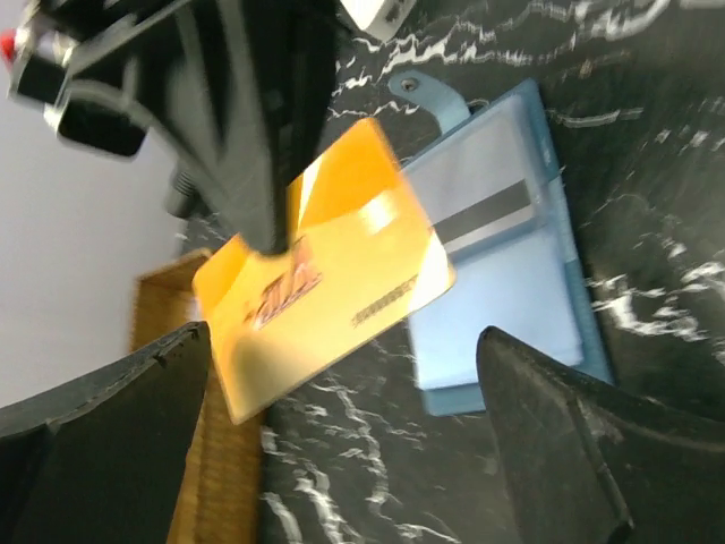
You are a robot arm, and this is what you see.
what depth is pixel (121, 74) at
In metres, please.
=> Approximately 0.177 m.
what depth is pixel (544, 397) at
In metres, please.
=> Approximately 0.100 m.
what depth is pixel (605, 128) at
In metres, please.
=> Approximately 0.222 m.
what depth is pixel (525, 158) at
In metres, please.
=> Approximately 0.231 m.
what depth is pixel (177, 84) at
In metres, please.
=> Approximately 0.168 m.
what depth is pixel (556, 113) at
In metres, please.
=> Approximately 0.242 m.
